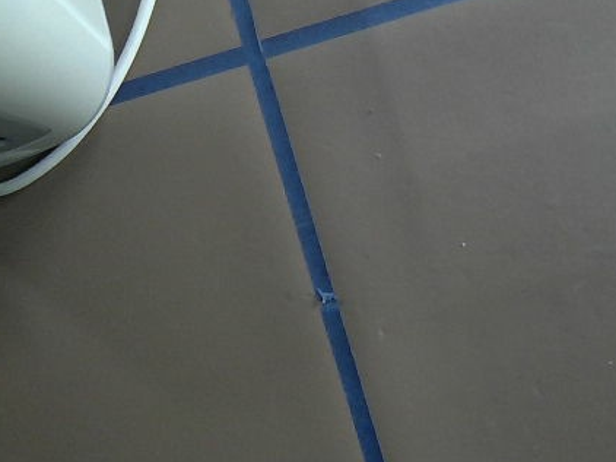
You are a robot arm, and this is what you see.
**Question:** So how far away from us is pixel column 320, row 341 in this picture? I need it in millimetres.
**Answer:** 356

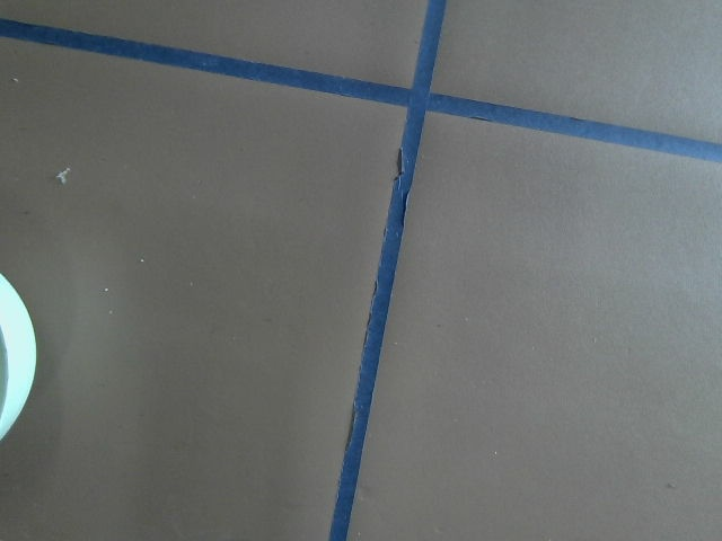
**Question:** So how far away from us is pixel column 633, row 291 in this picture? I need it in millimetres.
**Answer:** 299

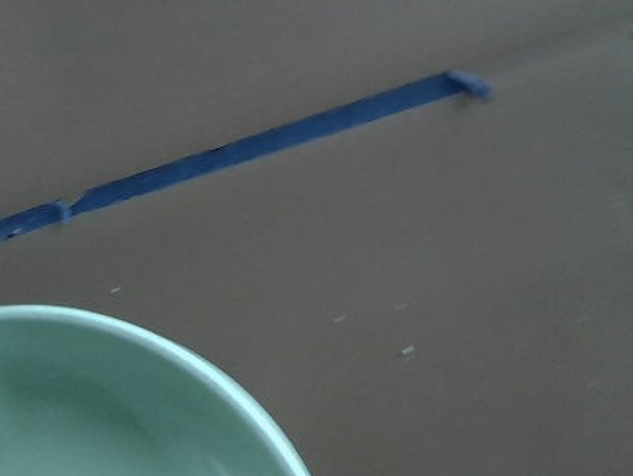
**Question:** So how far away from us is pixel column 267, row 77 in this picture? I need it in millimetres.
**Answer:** 297

